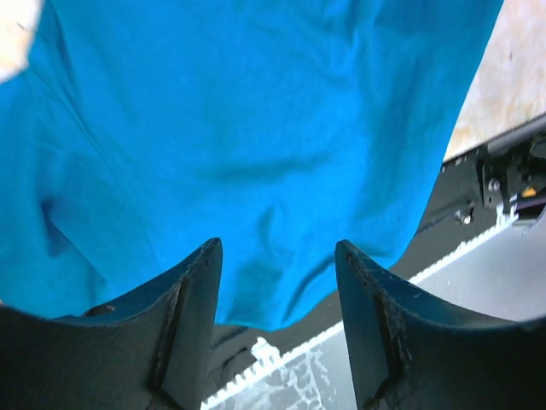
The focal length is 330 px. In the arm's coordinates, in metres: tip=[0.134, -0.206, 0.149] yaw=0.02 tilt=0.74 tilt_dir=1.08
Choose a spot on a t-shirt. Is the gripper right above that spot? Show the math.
T-shirt: pixel (281, 128)
Going straight down, the gripper lands at: (212, 191)
Gap right in the image ≈ 0.062 m
Gap up in the image ≈ 0.050 m
Image right, in the arm's axes = (cos(yaw), sin(yaw)) = (cos(0.02), sin(0.02)) = (1.000, 0.020)
Image up, in the arm's axes = (-sin(yaw), cos(yaw)) = (-0.020, 1.000)
Move = gap right · image right + gap up · image up = 0.062 · (1.000, 0.020) + 0.050 · (-0.020, 1.000) = (0.061, 0.051) m
Target = tip + move = (0.134, -0.206) + (0.061, 0.051) = (0.195, -0.155) m
Distance to move = √(0.061² + 0.051²) = 0.080 m
Lined up (within 0.02 m)? 0.080 ≥ 0.02, so no
